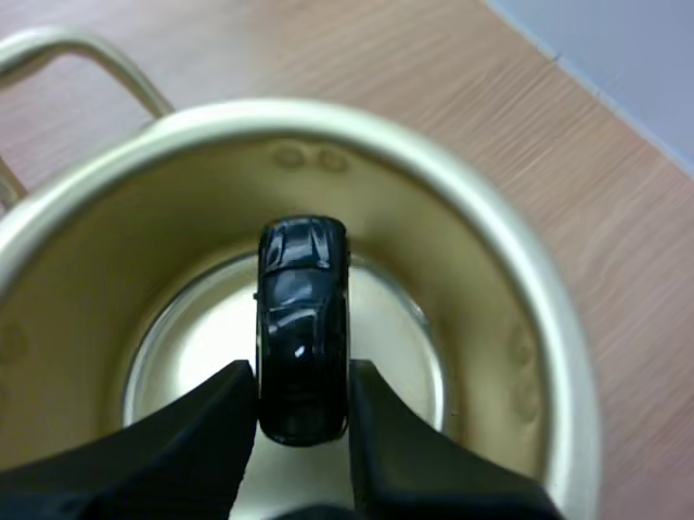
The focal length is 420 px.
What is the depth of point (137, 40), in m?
0.24
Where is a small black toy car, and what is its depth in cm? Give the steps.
Pixel: (301, 354)
Edge pixels: (302, 217), (302, 445)
Apparent span = 445 - 217 = 228 px
True span ≈ 6.1 cm
Distance from the camera = focal length * true span / apparent span = 420 * 6.1 / 228 = 11.2 cm
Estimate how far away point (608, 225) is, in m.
0.20
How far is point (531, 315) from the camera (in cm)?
10.8
